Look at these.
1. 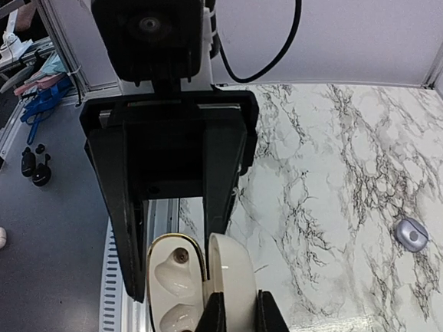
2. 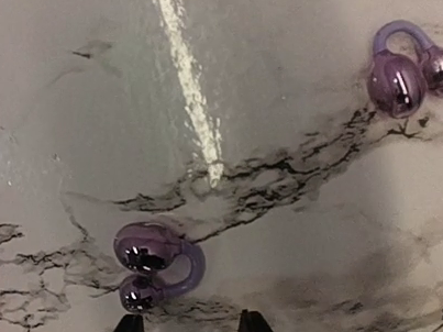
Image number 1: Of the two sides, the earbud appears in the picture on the right.
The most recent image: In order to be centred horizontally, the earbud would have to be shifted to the right.
